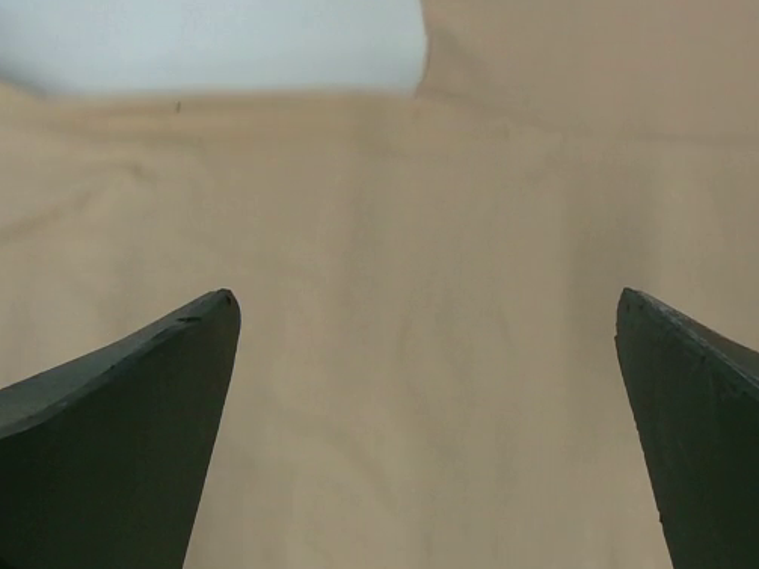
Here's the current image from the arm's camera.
Lateral offset direction of the beige shirt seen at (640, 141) relative to the TCP: left or right?
Right.

Robot, how far forward along the gripper's axis is the beige shirt from your fingertips?
Approximately 16.1 centimeters.

